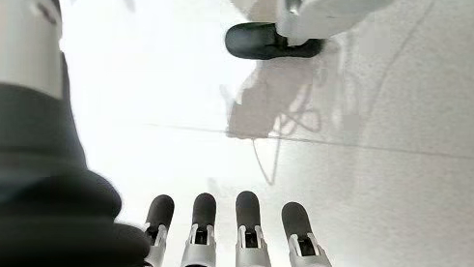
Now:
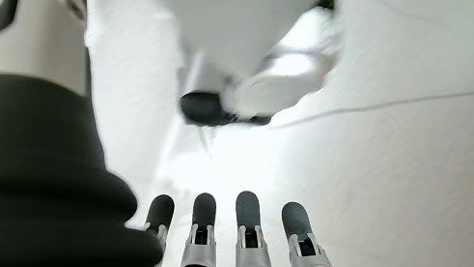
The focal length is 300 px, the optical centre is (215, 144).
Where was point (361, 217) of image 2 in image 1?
[293, 100]
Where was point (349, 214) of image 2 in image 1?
[281, 100]
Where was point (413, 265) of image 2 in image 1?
[356, 137]
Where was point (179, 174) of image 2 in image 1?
[109, 95]
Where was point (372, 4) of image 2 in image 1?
out of view
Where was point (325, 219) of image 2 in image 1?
[258, 109]
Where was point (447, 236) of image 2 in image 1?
[387, 101]
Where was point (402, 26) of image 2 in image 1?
out of view
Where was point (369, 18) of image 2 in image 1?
out of view
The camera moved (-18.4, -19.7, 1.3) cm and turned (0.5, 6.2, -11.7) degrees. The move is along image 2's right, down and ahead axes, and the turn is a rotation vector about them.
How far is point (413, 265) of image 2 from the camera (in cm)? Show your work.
In image 1: (356, 137)
Lens distortion: too large to triangulate
Depth ≈ 61.2 cm
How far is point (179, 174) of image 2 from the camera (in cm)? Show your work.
In image 1: (109, 95)
Lens distortion: small
With the camera's turn undone = (109, 95) rotated by (-0.5, -6.2, 11.7) degrees = (84, 71)
Shift in y = 71 - 174 = -103 px
Pixels from centre = 71 - 144 = -73 px
Depth = (focal length · move down - pixels from centre · move ahead) / shift = (300 · (-19.7) - (-73) · 1.3) / (-103) = (-5910 - (-94.9)) / (-103) = -5815.1 / (-103) = 56.5 cm
